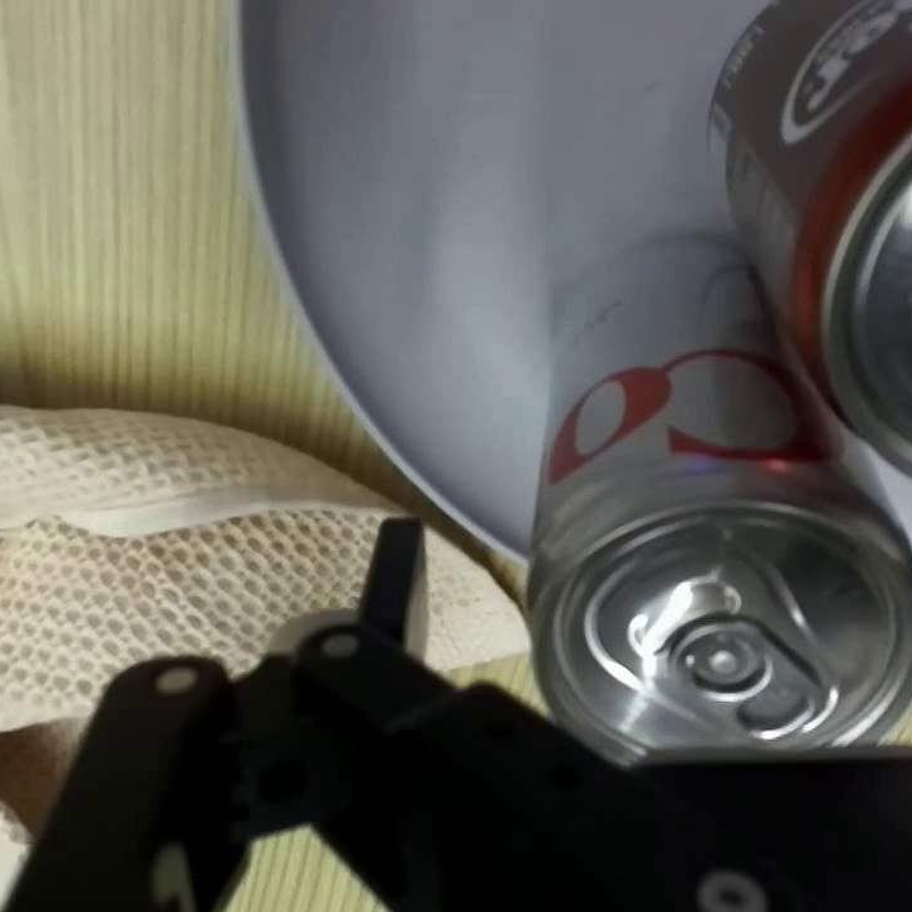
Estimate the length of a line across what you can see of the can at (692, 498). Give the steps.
Physical span ≈ 4.6 cm
Edge pixels: (537, 515), (852, 481)
Span in the image = sqrt((852 - 537)^2 + (515 - 481)^2) = 317 px
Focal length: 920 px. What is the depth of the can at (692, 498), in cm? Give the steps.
Distance = focal length * physical span / span in the image = 920 * 4.6 / 317 = 13.4 cm
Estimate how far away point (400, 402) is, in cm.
21.9
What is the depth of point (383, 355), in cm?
21.5
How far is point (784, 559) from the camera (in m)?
0.125
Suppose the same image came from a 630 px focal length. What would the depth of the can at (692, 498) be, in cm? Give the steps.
Distance = focal length * physical span / span in the image = 630 * 4.6 / 317 = 9.1 cm
